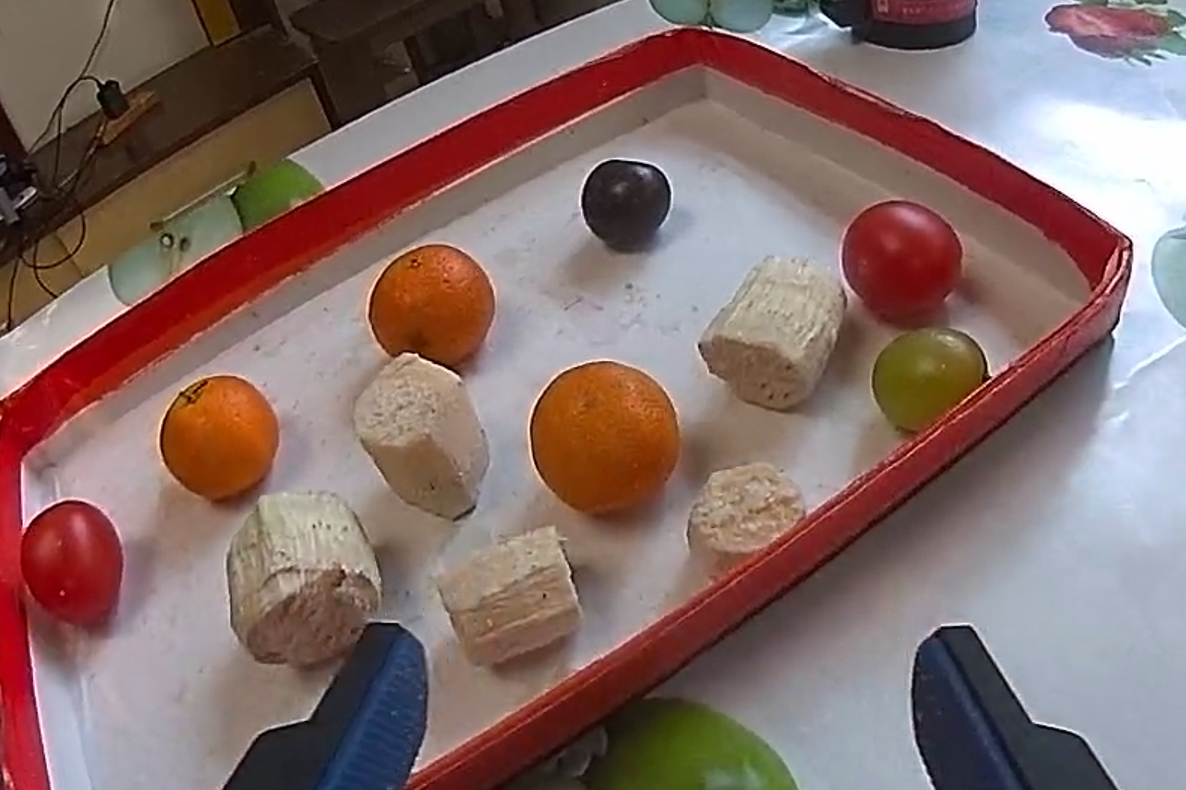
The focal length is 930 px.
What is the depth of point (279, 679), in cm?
20.3
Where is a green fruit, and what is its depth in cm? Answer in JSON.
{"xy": [927, 372], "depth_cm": 21.1}
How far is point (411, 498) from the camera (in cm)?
22.7
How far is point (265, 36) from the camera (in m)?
1.797
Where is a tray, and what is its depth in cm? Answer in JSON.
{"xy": [142, 712], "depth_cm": 20.1}
